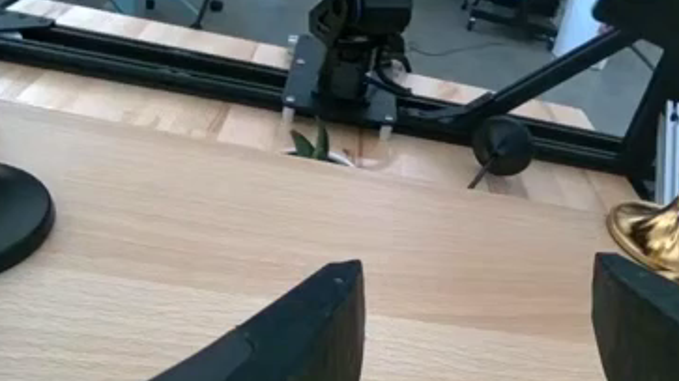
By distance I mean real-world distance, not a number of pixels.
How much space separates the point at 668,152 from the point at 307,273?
0.550 meters

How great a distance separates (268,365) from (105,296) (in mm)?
175

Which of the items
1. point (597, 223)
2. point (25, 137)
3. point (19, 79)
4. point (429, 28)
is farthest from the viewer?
point (429, 28)

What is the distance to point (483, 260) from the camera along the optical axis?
0.281 metres

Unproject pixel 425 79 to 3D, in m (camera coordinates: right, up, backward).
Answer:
(0.119, 0.152, -0.819)

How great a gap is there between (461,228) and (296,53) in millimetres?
499

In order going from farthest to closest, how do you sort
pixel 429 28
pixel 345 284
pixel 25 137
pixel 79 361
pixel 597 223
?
pixel 429 28
pixel 597 223
pixel 25 137
pixel 79 361
pixel 345 284

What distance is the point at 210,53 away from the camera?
75.7 centimetres

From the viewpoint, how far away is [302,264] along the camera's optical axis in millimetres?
257

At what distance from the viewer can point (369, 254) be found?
270 millimetres

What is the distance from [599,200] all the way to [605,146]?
0.114 metres

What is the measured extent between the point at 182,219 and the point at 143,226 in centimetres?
1.6

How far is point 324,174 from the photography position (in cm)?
31.4

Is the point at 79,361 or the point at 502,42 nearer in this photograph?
the point at 79,361

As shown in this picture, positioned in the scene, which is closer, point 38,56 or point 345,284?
point 345,284

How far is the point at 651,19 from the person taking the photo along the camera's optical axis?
291 mm

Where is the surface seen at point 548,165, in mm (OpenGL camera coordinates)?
(249, 30, -691)

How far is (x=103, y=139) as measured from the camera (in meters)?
0.304

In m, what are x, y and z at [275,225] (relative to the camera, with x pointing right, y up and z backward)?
(-0.027, -0.015, -0.275)

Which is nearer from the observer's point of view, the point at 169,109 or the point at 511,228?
the point at 511,228

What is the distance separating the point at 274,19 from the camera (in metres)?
3.261

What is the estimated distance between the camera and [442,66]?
3.181 meters

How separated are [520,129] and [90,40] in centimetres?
48.1
